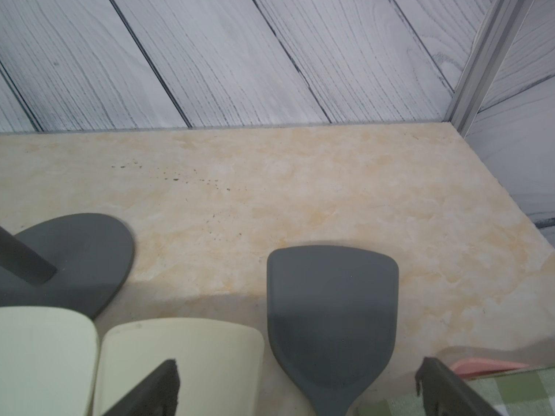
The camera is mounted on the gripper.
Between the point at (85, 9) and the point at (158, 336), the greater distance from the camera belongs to the point at (85, 9).
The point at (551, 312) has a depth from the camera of 0.168 m.
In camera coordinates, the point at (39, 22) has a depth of 0.348 m.
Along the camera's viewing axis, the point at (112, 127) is 0.419 m out.
